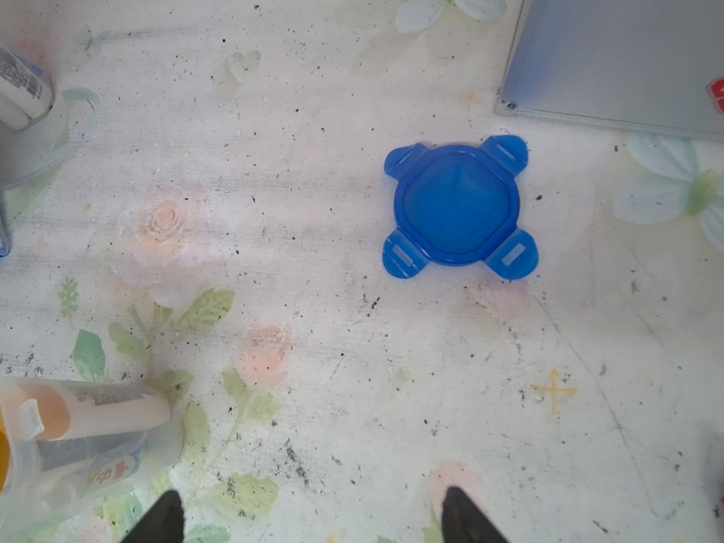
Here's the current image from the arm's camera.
How far does the hand have to reach forward to get level with the case at (682, 47)? Measure in inches.
6.8 in ahead.
Is the case at (682, 47) further left than the gripper is? (yes/no)
No.
